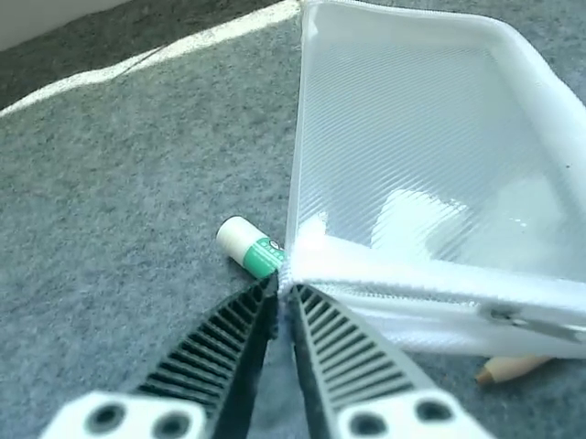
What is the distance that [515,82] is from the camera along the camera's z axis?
0.227 meters

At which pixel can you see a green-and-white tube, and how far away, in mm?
[249,248], 202 mm

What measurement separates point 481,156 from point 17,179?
0.998 ft

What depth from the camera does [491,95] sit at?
22.5 centimetres

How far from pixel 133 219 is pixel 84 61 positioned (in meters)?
0.193

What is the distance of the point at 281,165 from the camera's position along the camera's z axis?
0.810 ft

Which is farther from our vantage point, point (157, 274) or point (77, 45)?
point (77, 45)

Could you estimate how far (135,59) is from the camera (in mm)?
342

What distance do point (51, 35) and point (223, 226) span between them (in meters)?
0.329

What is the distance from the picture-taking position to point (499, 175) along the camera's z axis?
0.197m

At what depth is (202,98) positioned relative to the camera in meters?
0.297

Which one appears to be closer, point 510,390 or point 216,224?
point 510,390

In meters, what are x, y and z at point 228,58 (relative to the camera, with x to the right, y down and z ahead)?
(-0.048, -0.122, 0.314)

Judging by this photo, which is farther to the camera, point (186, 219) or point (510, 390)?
point (186, 219)

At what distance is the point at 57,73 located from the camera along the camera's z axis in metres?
0.361

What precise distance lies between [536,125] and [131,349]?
0.756 feet

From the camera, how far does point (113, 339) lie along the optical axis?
212 millimetres

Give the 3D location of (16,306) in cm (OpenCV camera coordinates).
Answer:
(-15.8, 5.0, 23.8)
